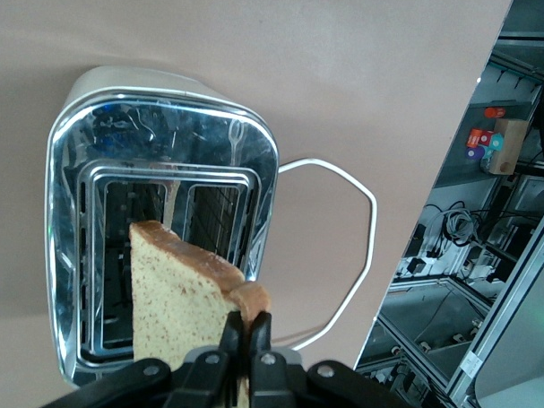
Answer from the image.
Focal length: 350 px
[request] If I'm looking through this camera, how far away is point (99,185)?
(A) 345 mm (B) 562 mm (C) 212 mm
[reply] (C) 212 mm
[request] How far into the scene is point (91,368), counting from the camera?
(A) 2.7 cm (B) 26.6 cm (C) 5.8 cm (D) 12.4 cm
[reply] (B) 26.6 cm
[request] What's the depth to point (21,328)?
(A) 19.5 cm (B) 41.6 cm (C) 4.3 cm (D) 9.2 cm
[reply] (B) 41.6 cm
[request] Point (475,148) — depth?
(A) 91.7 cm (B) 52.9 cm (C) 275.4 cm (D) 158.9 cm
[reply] (D) 158.9 cm
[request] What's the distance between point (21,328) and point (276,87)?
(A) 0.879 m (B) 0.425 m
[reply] (B) 0.425 m
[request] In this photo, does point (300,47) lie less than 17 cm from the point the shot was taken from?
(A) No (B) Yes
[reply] (A) No
